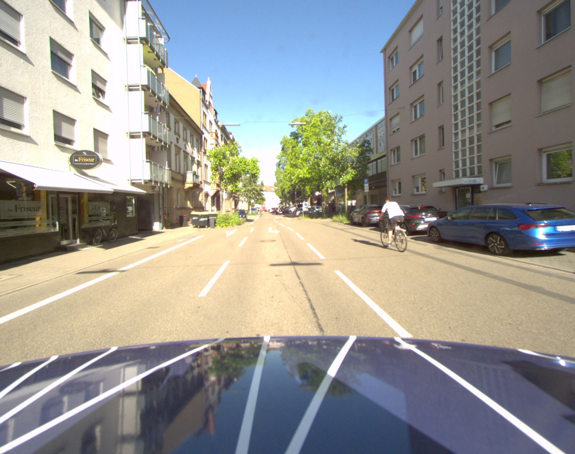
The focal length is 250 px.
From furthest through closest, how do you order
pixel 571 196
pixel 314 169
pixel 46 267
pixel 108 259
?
1. pixel 314 169
2. pixel 571 196
3. pixel 108 259
4. pixel 46 267

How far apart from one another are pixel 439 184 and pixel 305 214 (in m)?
22.5

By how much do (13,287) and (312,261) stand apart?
7704mm

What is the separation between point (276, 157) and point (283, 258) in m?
65.0

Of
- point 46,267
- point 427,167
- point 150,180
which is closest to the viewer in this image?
point 46,267

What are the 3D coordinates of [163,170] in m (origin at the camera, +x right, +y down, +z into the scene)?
(-8.16, -3.70, 15.78)

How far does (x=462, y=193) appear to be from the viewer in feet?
52.2

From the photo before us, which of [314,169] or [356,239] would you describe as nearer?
[356,239]

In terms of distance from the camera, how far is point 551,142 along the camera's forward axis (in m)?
10.4

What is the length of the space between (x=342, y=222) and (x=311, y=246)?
44.8 feet

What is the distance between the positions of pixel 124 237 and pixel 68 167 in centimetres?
504

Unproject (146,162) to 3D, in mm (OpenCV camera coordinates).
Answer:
(-9691, -4417, 16303)

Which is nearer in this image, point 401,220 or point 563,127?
point 401,220

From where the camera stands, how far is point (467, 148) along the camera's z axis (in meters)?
14.6

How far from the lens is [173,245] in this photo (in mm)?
12255

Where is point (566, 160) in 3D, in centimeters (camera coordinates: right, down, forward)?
(1164, -285, 1152)

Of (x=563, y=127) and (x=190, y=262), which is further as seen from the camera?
(x=563, y=127)

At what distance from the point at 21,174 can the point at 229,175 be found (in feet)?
52.4

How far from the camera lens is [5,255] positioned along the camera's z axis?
725 centimetres

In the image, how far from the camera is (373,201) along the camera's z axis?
33.9 meters

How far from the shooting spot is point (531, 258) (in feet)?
26.2

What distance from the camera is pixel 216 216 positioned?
2188 centimetres

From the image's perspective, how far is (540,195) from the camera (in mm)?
11011
